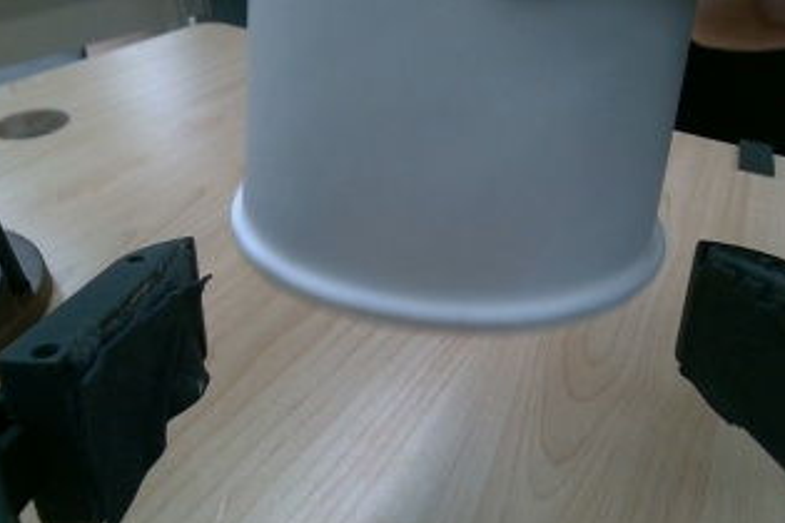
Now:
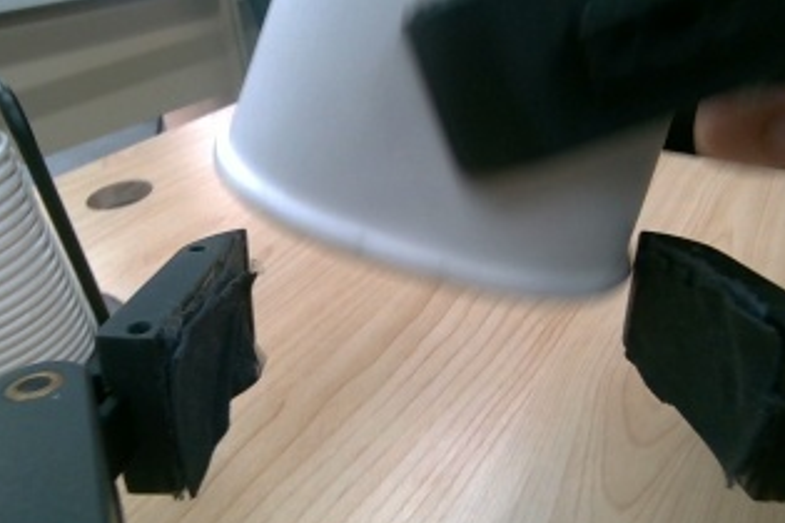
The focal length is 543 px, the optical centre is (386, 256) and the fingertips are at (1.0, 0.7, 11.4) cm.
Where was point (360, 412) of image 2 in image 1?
[296, 364]
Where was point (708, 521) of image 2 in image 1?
[640, 473]
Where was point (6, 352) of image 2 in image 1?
out of view
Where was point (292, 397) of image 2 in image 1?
[223, 348]
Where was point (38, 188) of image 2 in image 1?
out of view
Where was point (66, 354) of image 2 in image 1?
out of view
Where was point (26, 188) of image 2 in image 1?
out of view
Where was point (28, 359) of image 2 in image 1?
out of view
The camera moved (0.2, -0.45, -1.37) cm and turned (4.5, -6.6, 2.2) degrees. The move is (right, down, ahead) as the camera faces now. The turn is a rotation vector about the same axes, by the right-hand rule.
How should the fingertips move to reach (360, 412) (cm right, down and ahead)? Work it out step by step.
Same point in image 1: (296, 364)
Lens distortion: small
With the camera's turn undone = (296, 364) rotated by (-4.5, 6.6, -2.2) degrees = (363, 410)
Shift in x = 363 - 360 = 3 px, too small to triangulate
Depth ≈ 22.4 cm
Right of the camera = (x - centre x) · depth / focal length = (360 - 386) · 22.4 / 543 = -1.1 cm
Down from the camera = (y - centre y) · depth / focal length = (412 - 256) · 22.4 / 543 = 6.4 cm
Offset = (right, down, depth) - fingertips = (-1.1, 6.4, 22.4) - (1.0, 0.7, 11.4) = (-2.1, 5.7, 11.0) cm
Between the fingers? no
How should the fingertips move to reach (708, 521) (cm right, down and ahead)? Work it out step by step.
Same point in image 1: (640, 473)
Lens distortion: small
With the camera's turn undone = (640, 473) rotated by (-4.5, 6.6, -2.2) degrees = (742, 528)
Shift in x = 742 - 708 = 34 px
Pixels from centre = 742 - 386 = 356 px
Depth = (focal length · move right - pixels from centre · move ahead) / shift = (543 · 0.2 - 356 · (-1.37)) / 34 = (108.6 - (-487.72)) / 34 = 596.32 / 34 = 17.5 cm
Right of the camera ≈ 10.5 cm
Down from the camera ≈ 8.7 cm
Offset = (right, down, depth) - fingertips = (10.5, 8.7, 17.5) - (1.0, 0.7, 11.4) = (9.5, 8.0, 6.1) cm
Between the fingers? no
